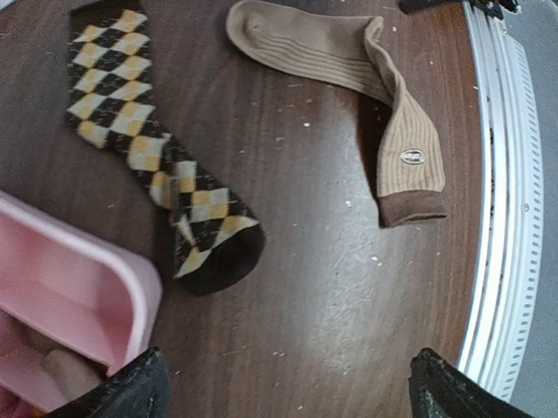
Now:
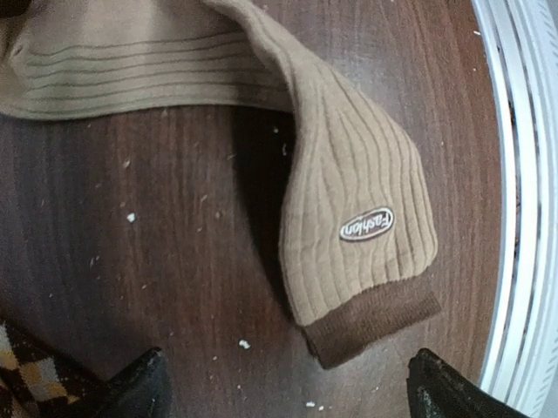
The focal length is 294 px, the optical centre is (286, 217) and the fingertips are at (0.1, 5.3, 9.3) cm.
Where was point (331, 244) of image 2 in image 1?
[398, 158]
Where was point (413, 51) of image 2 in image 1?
[439, 91]
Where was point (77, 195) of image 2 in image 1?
[278, 106]
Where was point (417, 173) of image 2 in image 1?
[436, 142]
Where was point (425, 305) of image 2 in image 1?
[438, 210]
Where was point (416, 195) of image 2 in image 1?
[435, 151]
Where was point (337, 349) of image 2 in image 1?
[395, 215]
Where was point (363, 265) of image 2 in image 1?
[409, 176]
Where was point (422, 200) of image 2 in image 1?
[437, 155]
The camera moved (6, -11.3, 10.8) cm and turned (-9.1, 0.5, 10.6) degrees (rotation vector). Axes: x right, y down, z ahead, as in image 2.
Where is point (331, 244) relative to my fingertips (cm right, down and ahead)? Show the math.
In image 1: (398, 158)
Lens distortion: small
Without the rotation = (398, 158) rotated by (9.1, -0.5, -10.6) degrees = (383, 87)
Parallax in y = 87 - 244 = -157 px
Pixels from centre = 87 - 217 = -130 px
Depth = (focal length × move down - pixels from centre × move ahead) / parallax = (294 × (-11.3) - (-130) × 10.8) / (-157) = (-3322.2 - (-1404)) / (-157) = -1918.2 / (-157) = 12.2 cm
Right of the camera = (x - centre x) × depth / focal length = (331 - 286) × 12.2 / 294 = 1.9 cm
Down from the camera = (y - centre y) × depth / focal length = (244 - 217) × 12.2 / 294 = 1.1 cm
Offset = (right, down, depth) - fingertips = (1.9, 1.1, 12.2) - (0.1, 5.3, 9.3) = (1.8, -4.2, 2.9) cm
Would closing now pinch that exact spot? no
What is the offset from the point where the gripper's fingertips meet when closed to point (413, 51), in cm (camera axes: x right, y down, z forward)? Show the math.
In image 1: (439, 91)
Lens distortion: too large to triangulate
Estimated depth ≈ 13.0 cm
Right of the camera ≈ 6.8 cm
Down from the camera ≈ -8.9 cm
Offset = (right, down, depth) - fingertips = (6.8, -8.9, 13.0) - (0.1, 5.3, 9.3) = (6.7, -14.2, 3.7) cm
Would closing now pinch that exact spot? no
